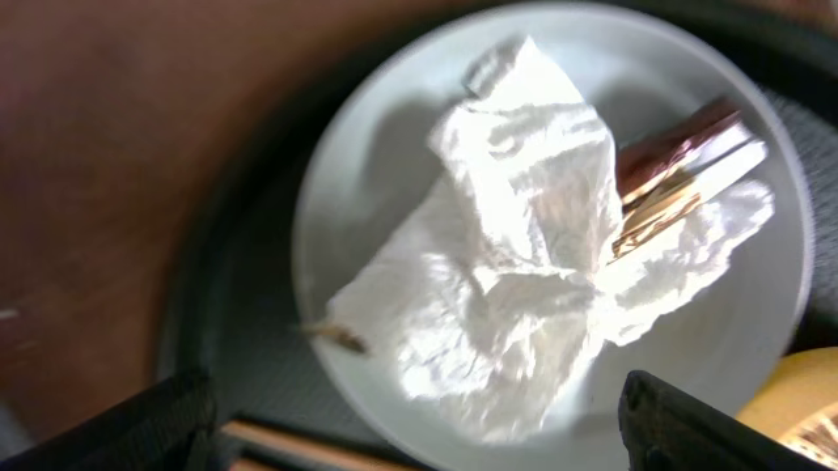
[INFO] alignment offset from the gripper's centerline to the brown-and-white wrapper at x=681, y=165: right: 3.9 inches / up: 1.1 inches
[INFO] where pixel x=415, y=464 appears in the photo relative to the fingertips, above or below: below
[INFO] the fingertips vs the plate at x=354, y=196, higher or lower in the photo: lower
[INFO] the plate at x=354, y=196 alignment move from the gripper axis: left: 1.0 inches / up: 0.5 inches
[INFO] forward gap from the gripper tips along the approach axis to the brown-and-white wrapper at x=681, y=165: 3.4 inches
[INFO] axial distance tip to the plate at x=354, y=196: 3.8 inches
